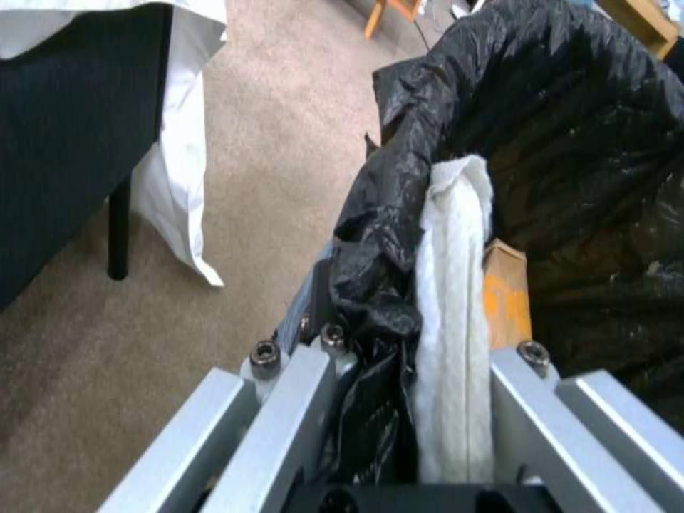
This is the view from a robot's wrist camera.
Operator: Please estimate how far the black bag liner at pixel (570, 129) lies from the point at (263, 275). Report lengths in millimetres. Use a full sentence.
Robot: A string stretched from the black bag liner at pixel (570, 129) to the point at (263, 275) would measure 540 millimetres.
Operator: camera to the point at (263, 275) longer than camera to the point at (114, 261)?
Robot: yes
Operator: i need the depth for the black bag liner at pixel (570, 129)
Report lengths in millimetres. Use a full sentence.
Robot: As far as I can tell, the black bag liner at pixel (570, 129) is 169 millimetres from the camera.
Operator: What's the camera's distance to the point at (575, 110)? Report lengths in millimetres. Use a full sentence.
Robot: The camera depth at the point at (575, 110) is 160 millimetres.
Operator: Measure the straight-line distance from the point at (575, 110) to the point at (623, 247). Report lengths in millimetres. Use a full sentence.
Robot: The direct distance between the point at (575, 110) and the point at (623, 247) works out to 71 millimetres.
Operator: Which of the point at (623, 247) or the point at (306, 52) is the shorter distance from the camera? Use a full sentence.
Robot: Checking the point at (623, 247) against the point at (306, 52), the one with less depth is the point at (623, 247).
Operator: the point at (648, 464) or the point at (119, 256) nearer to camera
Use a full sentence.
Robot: Checking the point at (648, 464) against the point at (119, 256), the one with less depth is the point at (648, 464).
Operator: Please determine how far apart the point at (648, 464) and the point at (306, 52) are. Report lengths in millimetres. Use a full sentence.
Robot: Going straight from the point at (648, 464) to the point at (306, 52) covers 1233 millimetres.
